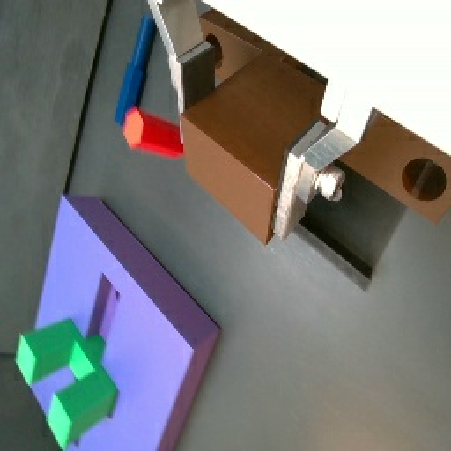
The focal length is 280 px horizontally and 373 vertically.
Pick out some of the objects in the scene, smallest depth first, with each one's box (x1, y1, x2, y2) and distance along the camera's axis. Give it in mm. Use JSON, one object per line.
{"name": "red hexagonal peg", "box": [123, 107, 183, 157], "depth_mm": 215}
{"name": "purple slotted block", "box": [32, 196, 218, 451], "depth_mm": 272}
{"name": "green U-shaped block", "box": [16, 319, 118, 447], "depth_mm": 287}

